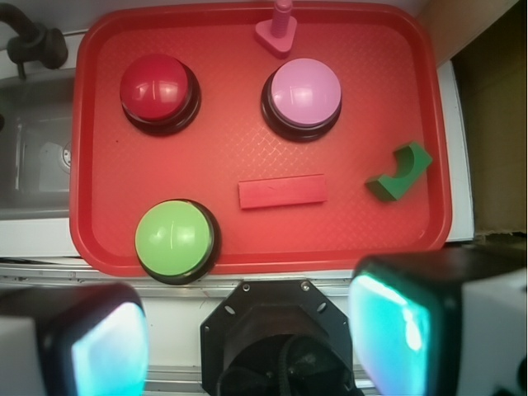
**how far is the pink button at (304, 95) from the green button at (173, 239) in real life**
18.7 centimetres

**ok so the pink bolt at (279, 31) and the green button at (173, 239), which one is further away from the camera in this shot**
The pink bolt

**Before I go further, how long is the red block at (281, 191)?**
9.2 centimetres

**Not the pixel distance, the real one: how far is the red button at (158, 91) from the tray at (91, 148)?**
10.3 centimetres

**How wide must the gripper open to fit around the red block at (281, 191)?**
2.9 centimetres

